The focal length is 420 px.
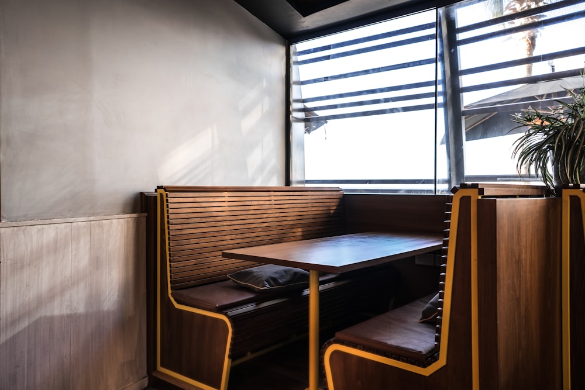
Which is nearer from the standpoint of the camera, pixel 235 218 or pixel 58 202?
pixel 58 202

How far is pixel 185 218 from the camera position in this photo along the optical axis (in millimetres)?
2617

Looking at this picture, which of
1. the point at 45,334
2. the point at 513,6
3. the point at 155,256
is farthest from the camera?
the point at 513,6

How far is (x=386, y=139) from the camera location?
3.84 meters

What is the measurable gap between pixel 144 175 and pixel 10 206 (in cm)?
83

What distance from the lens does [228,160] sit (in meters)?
3.57

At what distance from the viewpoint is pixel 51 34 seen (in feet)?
7.55

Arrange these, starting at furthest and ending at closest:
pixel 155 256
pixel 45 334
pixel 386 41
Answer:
pixel 386 41 → pixel 155 256 → pixel 45 334

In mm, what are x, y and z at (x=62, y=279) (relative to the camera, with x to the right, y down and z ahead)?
(-1245, 460, 2305)

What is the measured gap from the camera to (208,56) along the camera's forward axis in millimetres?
3373

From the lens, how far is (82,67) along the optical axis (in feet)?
8.04

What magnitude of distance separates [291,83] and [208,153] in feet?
4.78

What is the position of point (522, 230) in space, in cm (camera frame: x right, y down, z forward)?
(85, 13, 157)

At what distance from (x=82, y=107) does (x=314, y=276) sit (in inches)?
64.3

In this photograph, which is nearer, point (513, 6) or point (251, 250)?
point (251, 250)

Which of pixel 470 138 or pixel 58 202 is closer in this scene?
pixel 58 202

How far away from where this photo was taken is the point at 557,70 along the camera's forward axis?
3.08m

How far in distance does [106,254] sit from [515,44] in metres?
3.26

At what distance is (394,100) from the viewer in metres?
3.80

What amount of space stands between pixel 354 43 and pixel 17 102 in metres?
2.91

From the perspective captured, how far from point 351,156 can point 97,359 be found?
2.66m

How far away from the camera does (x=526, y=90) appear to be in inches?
126

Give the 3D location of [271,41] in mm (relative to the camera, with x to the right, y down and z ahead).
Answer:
(-203, -1503, 4152)
